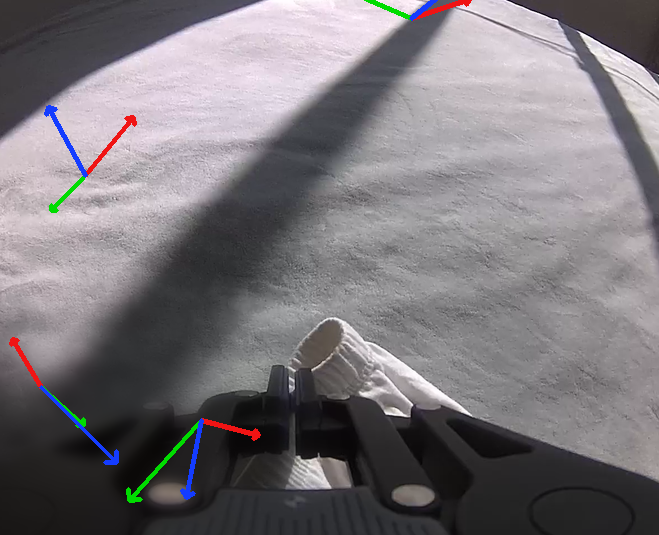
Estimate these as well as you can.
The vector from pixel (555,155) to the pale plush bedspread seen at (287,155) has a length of 257 mm.
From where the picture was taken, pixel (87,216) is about 229 mm away.
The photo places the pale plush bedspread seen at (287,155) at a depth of 285 mm.
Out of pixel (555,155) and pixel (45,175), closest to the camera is pixel (45,175).
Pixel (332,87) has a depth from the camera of 366 mm.
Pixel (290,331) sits 194 mm from the camera.
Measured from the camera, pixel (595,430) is 175 mm away.
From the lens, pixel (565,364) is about 200 mm away.
